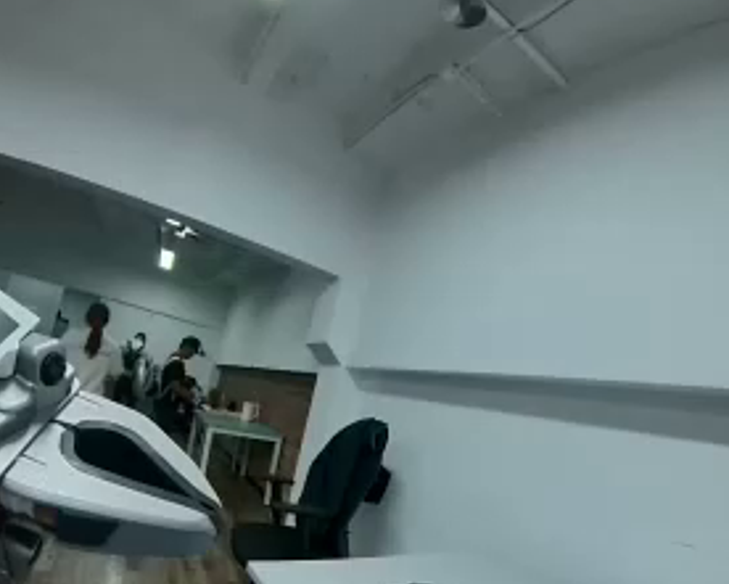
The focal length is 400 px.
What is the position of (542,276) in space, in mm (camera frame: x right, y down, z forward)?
(777, -94, 1660)

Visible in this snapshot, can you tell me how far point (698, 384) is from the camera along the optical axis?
3.050 ft

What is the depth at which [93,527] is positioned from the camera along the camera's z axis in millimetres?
138

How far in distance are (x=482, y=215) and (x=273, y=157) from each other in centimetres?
158.9

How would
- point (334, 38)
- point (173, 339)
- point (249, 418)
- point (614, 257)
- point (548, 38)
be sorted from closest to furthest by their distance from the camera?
point (614, 257) < point (548, 38) < point (334, 38) < point (249, 418) < point (173, 339)

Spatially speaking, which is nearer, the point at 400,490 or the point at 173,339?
the point at 400,490

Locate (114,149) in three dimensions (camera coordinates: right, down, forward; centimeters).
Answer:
(-154.6, -93.9, 235.9)

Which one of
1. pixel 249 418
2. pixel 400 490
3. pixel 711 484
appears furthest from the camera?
pixel 249 418

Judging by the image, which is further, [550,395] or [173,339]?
[173,339]

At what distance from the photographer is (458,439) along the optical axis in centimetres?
191.4

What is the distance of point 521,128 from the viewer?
221.0 centimetres

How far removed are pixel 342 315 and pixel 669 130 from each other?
92.28 inches

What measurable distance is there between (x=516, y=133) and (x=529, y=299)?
3.709 feet

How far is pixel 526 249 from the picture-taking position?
1.81m

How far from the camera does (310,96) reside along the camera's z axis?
3.06 m

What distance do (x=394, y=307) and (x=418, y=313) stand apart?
0.29 meters

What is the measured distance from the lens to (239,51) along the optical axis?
9.046 feet

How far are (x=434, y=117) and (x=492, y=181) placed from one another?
792 mm

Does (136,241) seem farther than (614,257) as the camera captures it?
Yes

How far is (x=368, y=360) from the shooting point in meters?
2.67

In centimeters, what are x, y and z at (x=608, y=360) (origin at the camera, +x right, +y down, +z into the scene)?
(86.5, 21.2, 123.3)

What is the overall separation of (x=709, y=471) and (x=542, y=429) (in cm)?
71.2

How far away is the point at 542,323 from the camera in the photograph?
1557mm
